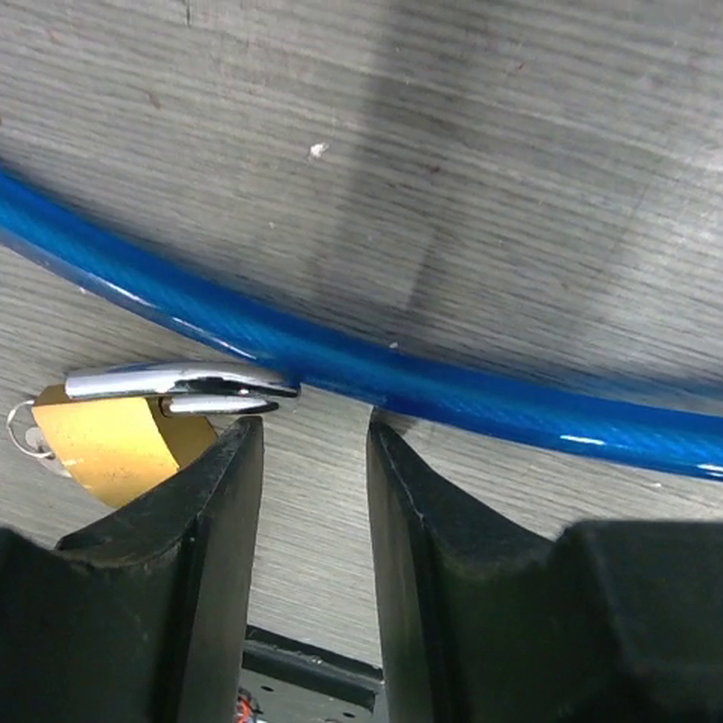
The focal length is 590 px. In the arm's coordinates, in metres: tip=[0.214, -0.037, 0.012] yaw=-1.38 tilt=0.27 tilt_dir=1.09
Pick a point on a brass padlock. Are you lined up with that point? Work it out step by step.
Brass padlock: pixel (121, 428)
Spot straight below the gripper: (315, 421)
Gap right in the image ≈ -0.047 m
Gap up in the image ≈ 0.001 m
Image right, in the arm's axes = (cos(yaw), sin(yaw)) = (cos(-1.38), sin(-1.38)) = (0.190, -0.982)
Image up, in the arm's axes = (-sin(yaw), cos(yaw)) = (0.982, 0.190)
Move = gap right · image right + gap up · image up = -0.047 · (0.190, -0.982) + 0.001 · (0.982, 0.190) = (-0.008, 0.046) m
New position = tip + move = (0.214, -0.037) + (-0.008, 0.046) = (0.206, 0.009) m
Length of the move = √((-0.008)² + 0.046²) = 0.047 m
Lined up (within 0.02 m)? 0.047 ≥ 0.02, so no
